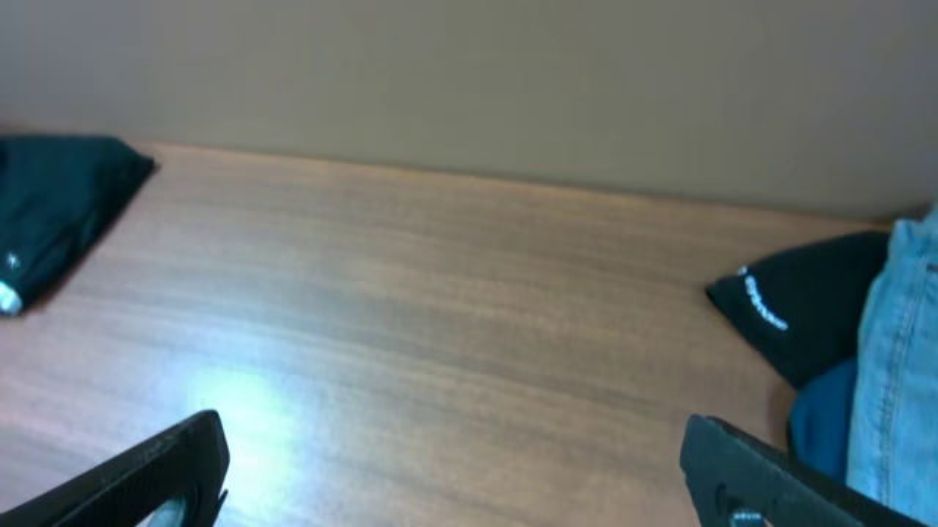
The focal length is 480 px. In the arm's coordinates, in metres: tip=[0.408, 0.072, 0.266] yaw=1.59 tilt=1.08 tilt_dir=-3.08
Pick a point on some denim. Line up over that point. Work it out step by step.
Denim: pixel (894, 419)
Where the gripper would land: below the picture
Error right in the picture ≈ 0.259 m
Error up in the picture ≈ 0.075 m
Picture right, in the arm's axes = (cos(yaw), sin(yaw)) = (cos(1.59), sin(1.59)) = (-0.019, 1.000)
Picture up, in the arm's axes = (-sin(yaw), cos(yaw)) = (-1.000, -0.019)
Move = error right × picture right + error up × picture up = 0.259 × (-0.019, 1.000) + 0.075 × (-1.000, -0.019) = (-0.080, 0.258) m
New position = tip + move = (0.408, 0.072) + (-0.080, 0.258) = (0.328, 0.330) m
Distance to move = √((-0.080)² + 0.258²) = 0.270 m
Already lined up (within 0.02 m)? 0.270 ≥ 0.02, so no
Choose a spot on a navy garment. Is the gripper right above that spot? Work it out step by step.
Navy garment: pixel (818, 419)
Where the gripper would land: below the picture
Error right in the picture ≈ 0.222 m
Error up in the picture ≈ 0.081 m
Picture right, in the arm's axes = (cos(yaw), sin(yaw)) = (cos(1.59), sin(1.59)) = (-0.019, 1.000)
Picture up, in the arm's axes = (-sin(yaw), cos(yaw)) = (-1.000, -0.019)
Move = error right × picture right + error up × picture up = 0.222 × (-0.019, 1.000) + 0.081 × (-1.000, -0.019) = (-0.085, 0.220) m
New position = tip + move = (0.408, 0.072) + (-0.085, 0.220) = (0.323, 0.292) m
Distance to move = √((-0.085)² + 0.220²) = 0.236 m
Lined up (within 0.02 m)? 0.236 ≥ 0.02, so no
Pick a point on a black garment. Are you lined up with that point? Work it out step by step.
Black garment: pixel (793, 299)
Where the gripper would land: below the picture
Error right in the picture ≈ 0.250 m
Error up in the picture ≈ 0.182 m
Picture right, in the arm's axes = (cos(yaw), sin(yaw)) = (cos(1.59), sin(1.59)) = (-0.019, 1.000)
Picture up, in the arm's axes = (-sin(yaw), cos(yaw)) = (-1.000, -0.019)
Move = error right × picture right + error up × picture up = 0.250 × (-0.019, 1.000) + 0.182 × (-1.000, -0.019) = (-0.187, 0.247) m
New position = tip + move = (0.408, 0.072) + (-0.187, 0.247) = (0.221, 0.319) m
Distance to move = √((-0.187)² + 0.247²) = 0.310 m
Lined up (within 0.02 m)? 0.310 ≥ 0.02, so no
